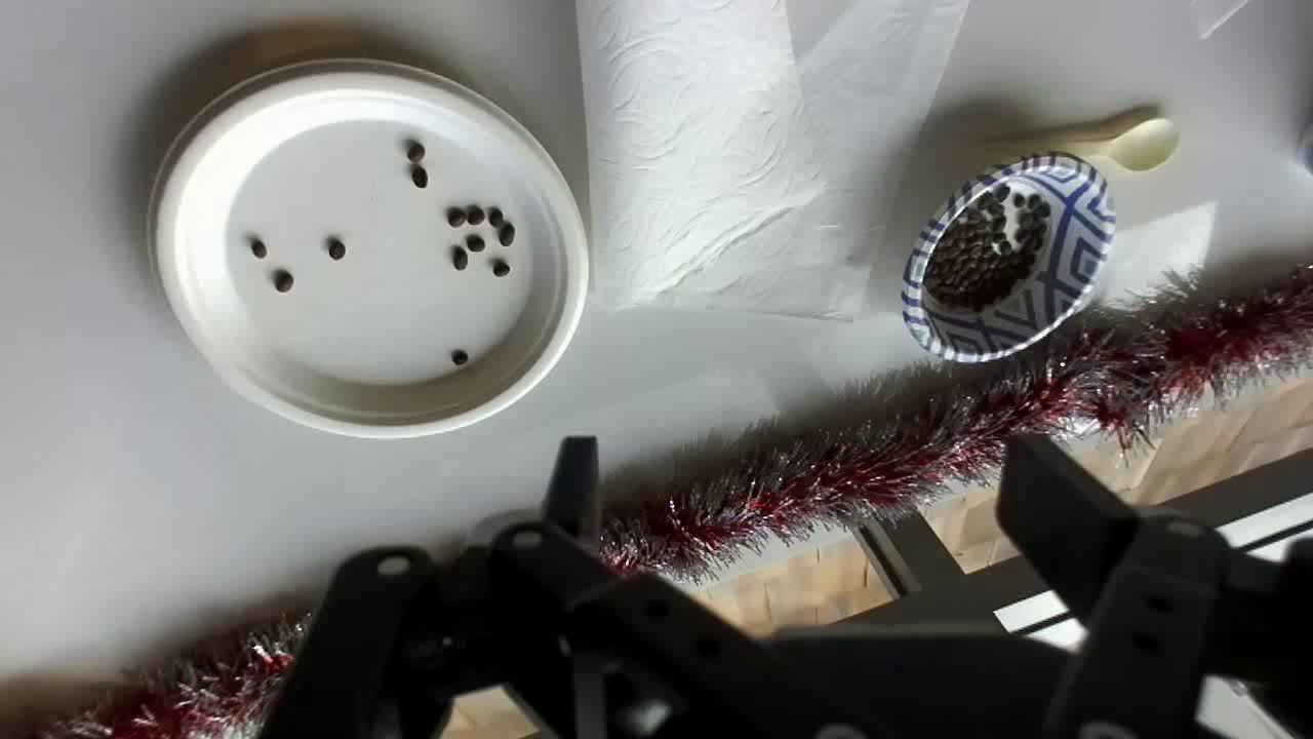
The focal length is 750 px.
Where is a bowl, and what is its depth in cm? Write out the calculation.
Pixel: (1082, 221)
Opposite edges: (910, 334), (1106, 183)
Apparent size = √((1106 - 910)² + (334 - 183)²) = 247 px
Physical size ≈ 15.0 cm
Distance = focal length · physical size / apparent size = 750 · 15.0 / 247 = 45.5 cm
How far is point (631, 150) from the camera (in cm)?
39.8
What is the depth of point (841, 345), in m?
0.543
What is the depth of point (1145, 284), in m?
0.578
